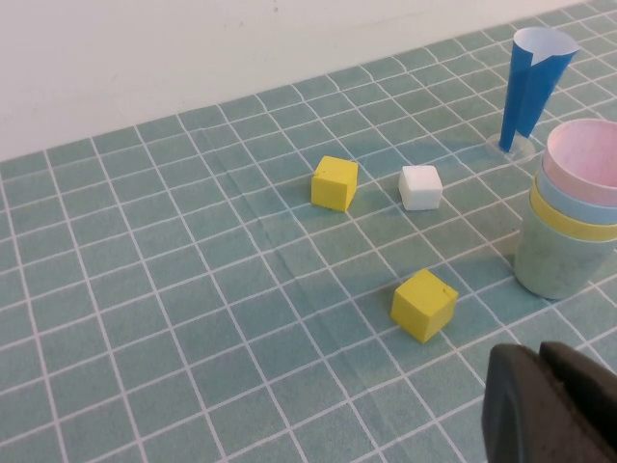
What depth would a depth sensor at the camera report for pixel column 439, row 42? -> 809 mm
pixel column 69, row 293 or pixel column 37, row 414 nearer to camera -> Pixel column 37, row 414
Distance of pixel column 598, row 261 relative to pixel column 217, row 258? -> 312 mm
